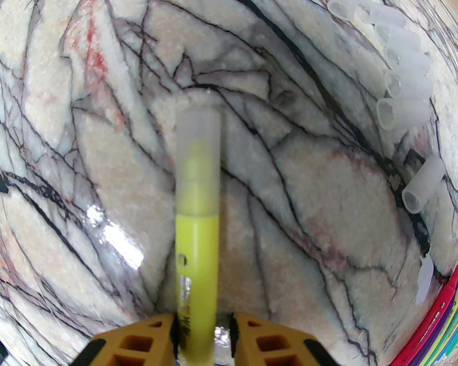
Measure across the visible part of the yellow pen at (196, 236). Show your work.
Physical size ≈ 1.5 cm
Edges: (175, 236), (219, 237)
Apparent size = √((219 - 175)² + (237 - 236)²) = 44 px
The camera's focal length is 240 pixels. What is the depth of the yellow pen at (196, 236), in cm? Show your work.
Distance from the camera = focal length × physical size / apparent size = 240 × 1.5 / 44 = 8.2 cm
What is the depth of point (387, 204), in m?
0.091
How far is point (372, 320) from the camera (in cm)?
9.4
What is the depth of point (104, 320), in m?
0.093
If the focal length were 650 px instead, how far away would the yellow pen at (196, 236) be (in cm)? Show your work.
Distance from the camera = focal length × physical size / apparent size = 650 × 1.5 / 44 = 22.2 cm
